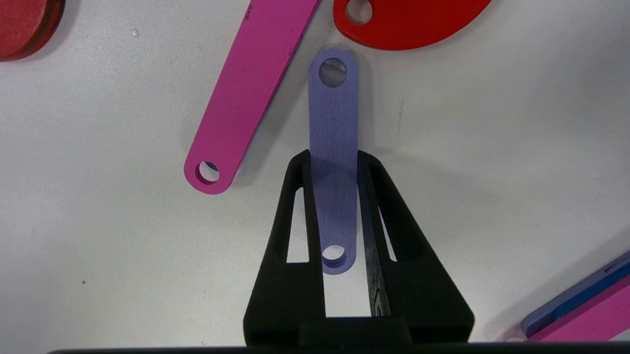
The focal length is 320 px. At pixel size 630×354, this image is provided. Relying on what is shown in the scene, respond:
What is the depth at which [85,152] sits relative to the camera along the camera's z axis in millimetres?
138

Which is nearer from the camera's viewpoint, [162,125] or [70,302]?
[162,125]

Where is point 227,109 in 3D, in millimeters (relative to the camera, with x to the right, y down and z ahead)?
(-32, -24, 119)

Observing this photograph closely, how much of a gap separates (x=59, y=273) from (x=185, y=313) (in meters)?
0.068

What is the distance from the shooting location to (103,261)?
15.7cm

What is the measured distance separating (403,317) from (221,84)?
3.77 inches

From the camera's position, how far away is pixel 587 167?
0.124m

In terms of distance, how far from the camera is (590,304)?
0.131 meters

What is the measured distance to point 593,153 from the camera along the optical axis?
4.82 inches

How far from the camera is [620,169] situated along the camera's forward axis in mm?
124

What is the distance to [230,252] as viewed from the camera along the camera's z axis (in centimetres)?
15.0

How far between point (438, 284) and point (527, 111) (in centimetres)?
8.6

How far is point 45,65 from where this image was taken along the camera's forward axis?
0.415ft

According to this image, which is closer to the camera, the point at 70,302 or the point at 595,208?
the point at 595,208

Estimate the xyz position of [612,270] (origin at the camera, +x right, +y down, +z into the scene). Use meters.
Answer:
(0.128, 0.041, 0.134)

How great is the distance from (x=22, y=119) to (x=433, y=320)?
17.3cm

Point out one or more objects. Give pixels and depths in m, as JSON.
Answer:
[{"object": "purple strip", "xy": [333, 148], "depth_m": 0.115}, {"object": "table", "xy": [492, 148], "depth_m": 0.125}, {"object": "red curve", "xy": [408, 22], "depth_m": 0.106}, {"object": "pink strip", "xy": [245, 93], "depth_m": 0.116}]
